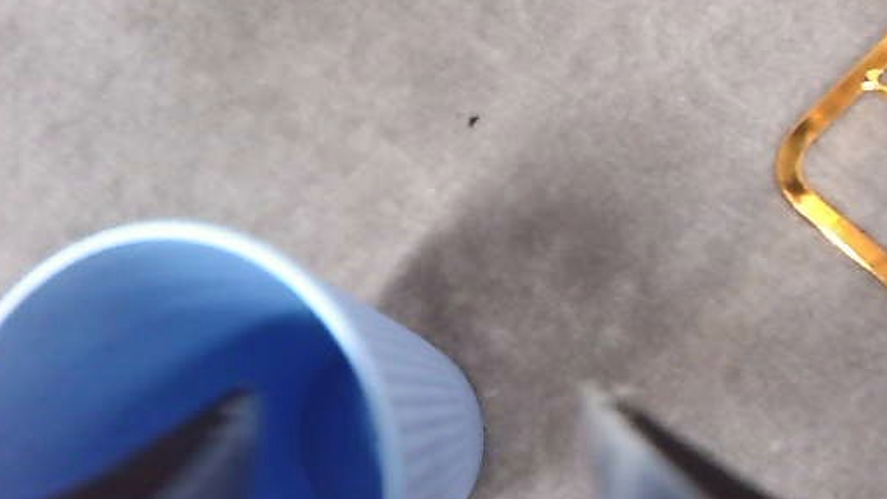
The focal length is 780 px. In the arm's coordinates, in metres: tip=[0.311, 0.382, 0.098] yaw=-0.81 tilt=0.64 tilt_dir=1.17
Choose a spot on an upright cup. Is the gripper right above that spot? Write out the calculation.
Upright cup: at (312, 432)
Going straight down, the gripper lands at: (433, 406)
Gap right in the picture ≈ -0.059 m
Gap up in the picture ≈ -0.006 m
Picture right, in the arm's axes = (cos(yaw), sin(yaw)) = (cos(-0.81), sin(-0.81)) = (0.689, -0.724)
Picture up, in the arm's axes = (-sin(yaw), cos(yaw)) = (0.724, 0.689)
Move = gap right * picture right + gap up * picture up = -0.059 * (0.689, -0.724) + (-0.006) * (0.724, 0.689) = (-0.045, 0.039) m
Target = tip + move = (0.311, 0.382) + (-0.045, 0.039) = (0.266, 0.421) m
Distance to move = sqrt((-0.045)^2 + 0.039^2) = 0.060 m
Lined up (within 0.02 m)? 0.060 >= 0.02, so no
